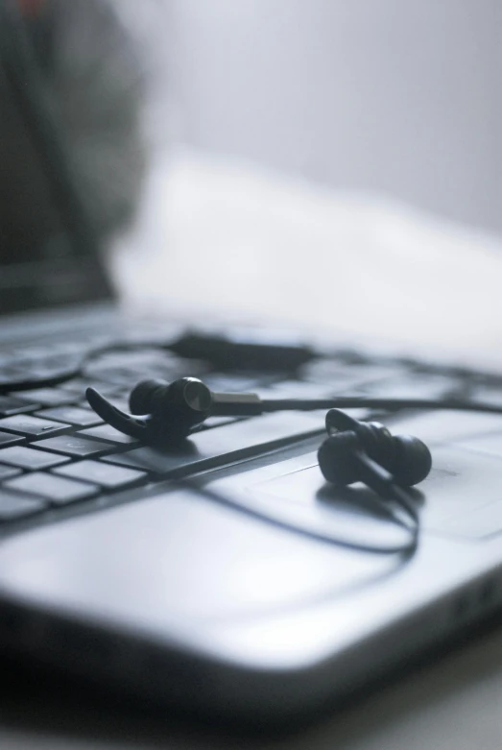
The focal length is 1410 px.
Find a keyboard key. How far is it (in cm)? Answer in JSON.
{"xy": [223, 445], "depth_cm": 39.1}
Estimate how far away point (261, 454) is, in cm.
39.1
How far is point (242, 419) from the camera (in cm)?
42.2
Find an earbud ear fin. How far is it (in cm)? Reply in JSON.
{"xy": [118, 416], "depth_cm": 38.6}
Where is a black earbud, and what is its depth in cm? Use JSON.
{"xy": [172, 408], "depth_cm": 38.9}
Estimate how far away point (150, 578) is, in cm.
30.6
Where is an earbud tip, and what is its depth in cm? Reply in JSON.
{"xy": [411, 460], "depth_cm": 35.8}
